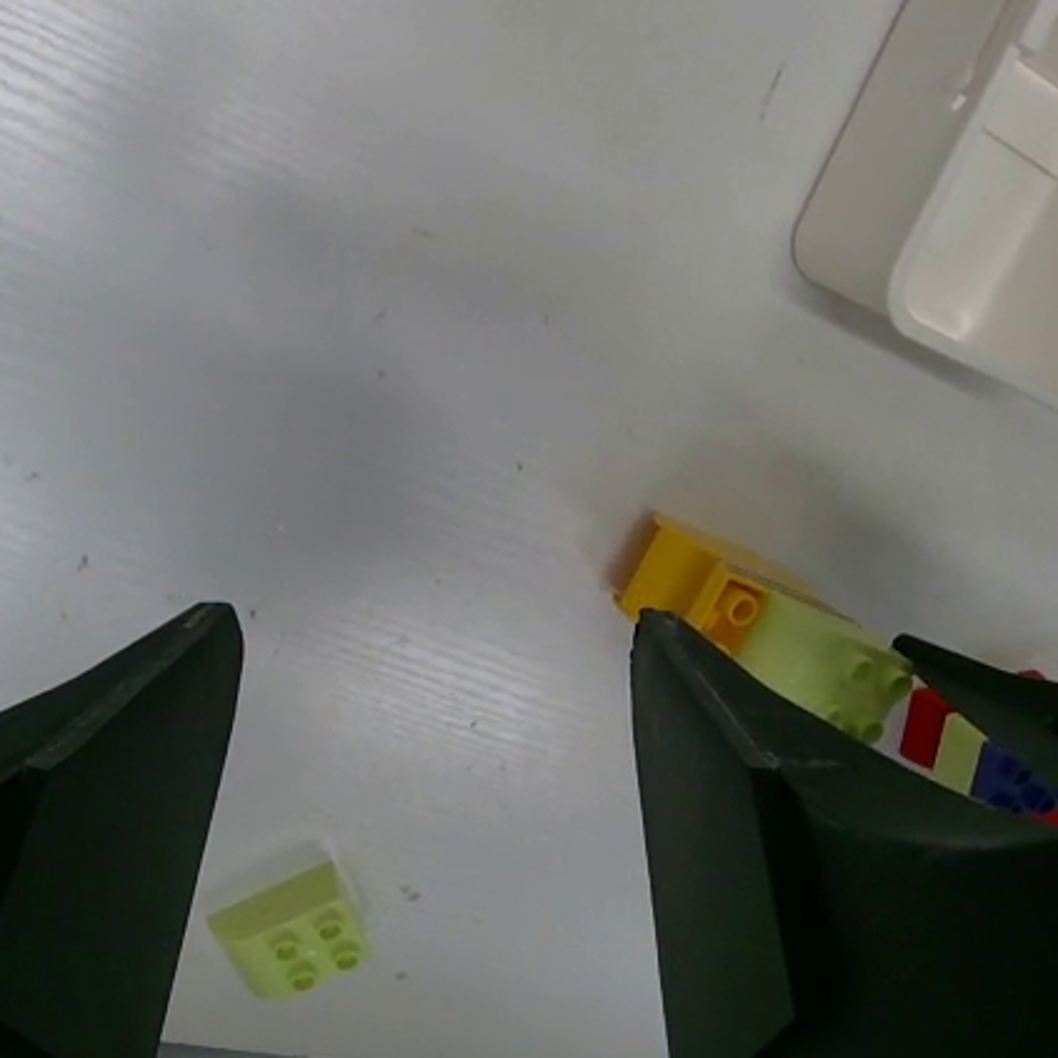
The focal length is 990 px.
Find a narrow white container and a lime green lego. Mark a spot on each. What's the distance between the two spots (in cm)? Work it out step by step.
Narrow white container: at (1044, 153), depth: about 32.0 cm
Lime green lego: at (293, 936), depth: about 33.0 cm
Gap in the image plane: about 36.1 cm
Depth gap = 33.0 - 32.0 = 1.0 cm
Total distance = sqrt(gap in the image plane^2 + depth gap^2) = sqrt(36.1^2 + 1.0^2) = 36.1 cm
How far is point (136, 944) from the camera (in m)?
0.11
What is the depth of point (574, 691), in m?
0.35
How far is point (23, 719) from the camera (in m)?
0.10
